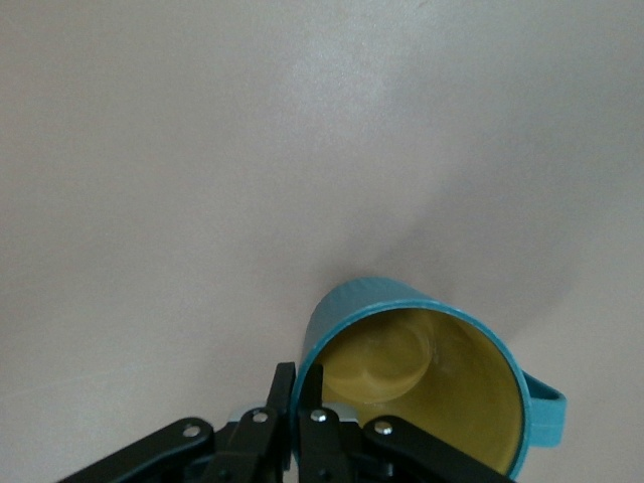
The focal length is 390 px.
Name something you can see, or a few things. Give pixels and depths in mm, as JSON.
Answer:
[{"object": "loop handle", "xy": [549, 409], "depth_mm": 150}, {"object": "cup", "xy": [423, 386], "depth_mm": 206}]

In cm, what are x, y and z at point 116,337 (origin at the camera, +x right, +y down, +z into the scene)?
(-12.7, 5.8, 23.6)

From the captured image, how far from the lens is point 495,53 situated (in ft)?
0.73

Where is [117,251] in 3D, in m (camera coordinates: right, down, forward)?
(-0.124, 0.005, 0.232)

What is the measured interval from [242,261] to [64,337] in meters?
0.12

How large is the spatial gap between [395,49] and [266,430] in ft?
0.68

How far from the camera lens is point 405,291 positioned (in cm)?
17.4

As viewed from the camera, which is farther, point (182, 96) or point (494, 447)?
point (182, 96)

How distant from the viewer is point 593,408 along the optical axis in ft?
0.77

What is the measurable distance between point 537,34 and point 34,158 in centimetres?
30.2

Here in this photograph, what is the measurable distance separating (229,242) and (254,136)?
0.06 m

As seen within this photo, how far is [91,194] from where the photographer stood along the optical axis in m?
0.23

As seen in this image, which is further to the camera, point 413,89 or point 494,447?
point 413,89

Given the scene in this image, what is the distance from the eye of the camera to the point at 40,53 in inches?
8.82

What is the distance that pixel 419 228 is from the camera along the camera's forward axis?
9.04 inches

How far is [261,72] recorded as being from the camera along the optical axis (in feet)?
0.73

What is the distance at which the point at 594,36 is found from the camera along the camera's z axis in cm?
22.0

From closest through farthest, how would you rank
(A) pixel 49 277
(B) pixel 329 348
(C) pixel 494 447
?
(C) pixel 494 447 < (B) pixel 329 348 < (A) pixel 49 277
